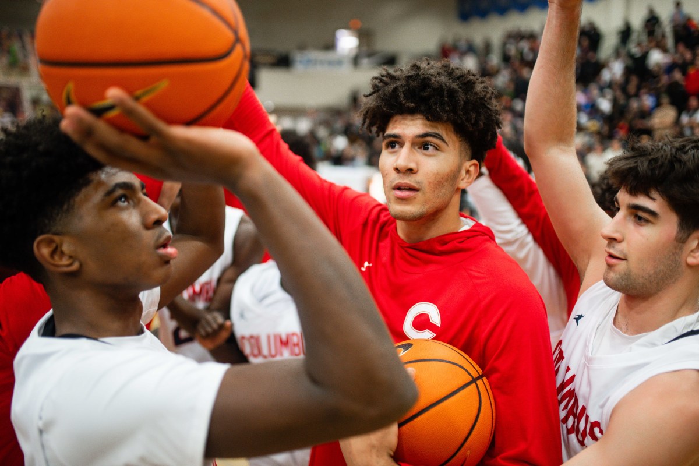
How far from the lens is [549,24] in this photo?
2439 mm

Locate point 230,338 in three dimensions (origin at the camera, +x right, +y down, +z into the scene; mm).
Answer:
(-840, 745, 4023)

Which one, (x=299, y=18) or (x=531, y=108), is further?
(x=299, y=18)

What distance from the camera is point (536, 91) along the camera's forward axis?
250 cm

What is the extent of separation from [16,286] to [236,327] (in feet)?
5.79

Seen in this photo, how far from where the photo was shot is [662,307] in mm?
2074

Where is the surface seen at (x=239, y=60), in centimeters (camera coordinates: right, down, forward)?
(-28, -43, 142)

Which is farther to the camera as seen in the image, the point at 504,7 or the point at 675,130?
the point at 504,7

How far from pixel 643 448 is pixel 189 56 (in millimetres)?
1667

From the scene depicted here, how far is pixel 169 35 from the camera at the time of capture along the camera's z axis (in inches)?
49.3

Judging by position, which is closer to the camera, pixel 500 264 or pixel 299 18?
pixel 500 264

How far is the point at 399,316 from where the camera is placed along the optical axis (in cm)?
220

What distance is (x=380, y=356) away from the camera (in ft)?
3.82

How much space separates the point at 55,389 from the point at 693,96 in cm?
1470

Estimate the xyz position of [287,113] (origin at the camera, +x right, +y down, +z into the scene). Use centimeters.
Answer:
(-283, -543, 2589)

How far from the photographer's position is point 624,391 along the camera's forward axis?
1.87 m

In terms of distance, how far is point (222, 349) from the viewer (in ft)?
13.0

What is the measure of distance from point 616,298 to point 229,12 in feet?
6.03

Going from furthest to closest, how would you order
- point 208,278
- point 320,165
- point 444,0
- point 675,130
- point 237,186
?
point 444,0
point 320,165
point 675,130
point 208,278
point 237,186

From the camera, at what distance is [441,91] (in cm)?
236

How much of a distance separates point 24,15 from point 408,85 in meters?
27.4

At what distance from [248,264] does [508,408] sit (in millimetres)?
2737

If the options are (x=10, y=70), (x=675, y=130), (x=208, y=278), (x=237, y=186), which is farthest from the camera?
(x=10, y=70)
